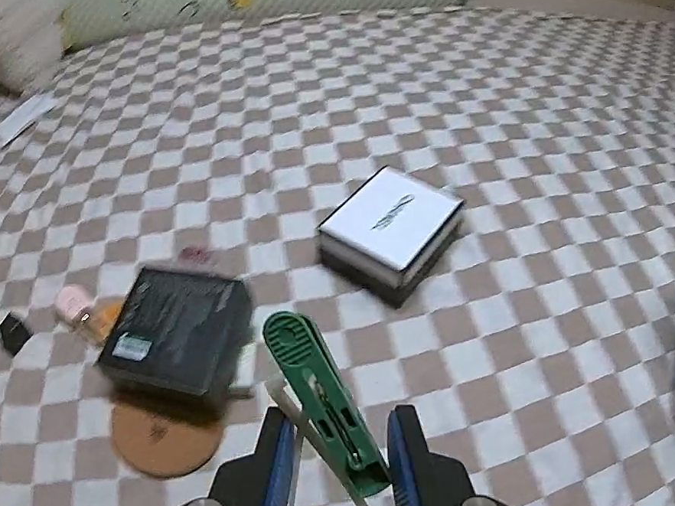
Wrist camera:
Across the image, toward the cork coaster at column 156, row 441, which way does the green clothespin at column 351, row 455 need to go? Left or right?
Left.

left or right: which way does the black box at column 181, row 331 go to reach the green clothespin at column 351, row 455?
Right.

Is the green clothespin at column 351, row 455 too wide to fit between the fingers when they open to 1 in?
No.

Considering only the image's vertical axis, to reach the cork coaster at column 156, row 441, which way does the black box at column 181, row 331 need to move?
Down.

